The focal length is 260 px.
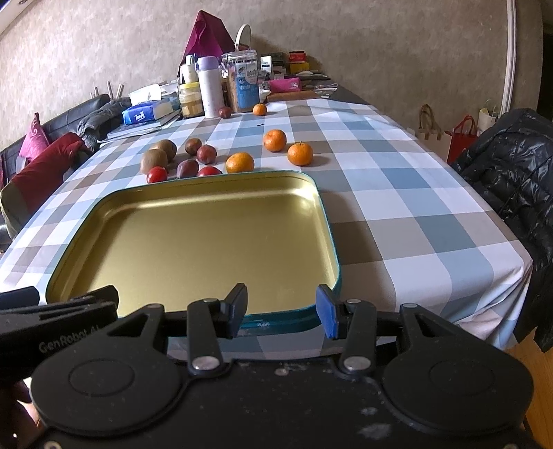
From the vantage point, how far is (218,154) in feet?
1.55

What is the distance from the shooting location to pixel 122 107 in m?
1.00

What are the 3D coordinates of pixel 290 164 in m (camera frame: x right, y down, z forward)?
(0.012, -0.103, 0.414)

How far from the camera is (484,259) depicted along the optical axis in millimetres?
224

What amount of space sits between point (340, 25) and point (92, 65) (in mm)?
1990

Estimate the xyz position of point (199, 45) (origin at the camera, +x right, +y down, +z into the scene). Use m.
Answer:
(-0.376, -0.820, 0.903)

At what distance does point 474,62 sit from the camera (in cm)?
139.4

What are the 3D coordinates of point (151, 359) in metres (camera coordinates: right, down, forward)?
(-0.033, 0.033, 0.053)

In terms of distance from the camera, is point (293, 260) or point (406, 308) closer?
point (406, 308)

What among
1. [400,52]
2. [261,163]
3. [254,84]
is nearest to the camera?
[261,163]

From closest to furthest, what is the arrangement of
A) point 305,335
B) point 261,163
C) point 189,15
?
point 305,335 < point 261,163 < point 189,15

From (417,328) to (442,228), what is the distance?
254mm

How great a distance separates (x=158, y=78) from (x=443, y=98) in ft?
7.46

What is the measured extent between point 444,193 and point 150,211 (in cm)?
42.8

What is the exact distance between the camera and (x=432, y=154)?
0.43 meters

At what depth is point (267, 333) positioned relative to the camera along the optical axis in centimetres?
17.8

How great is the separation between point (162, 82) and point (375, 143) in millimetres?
1720

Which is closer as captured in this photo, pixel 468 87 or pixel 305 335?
pixel 305 335

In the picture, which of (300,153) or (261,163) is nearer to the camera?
(300,153)

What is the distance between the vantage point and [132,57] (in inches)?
55.10

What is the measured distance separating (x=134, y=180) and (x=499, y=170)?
3.153ft

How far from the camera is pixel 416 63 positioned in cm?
149.4

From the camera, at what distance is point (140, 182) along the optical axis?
42.0 centimetres
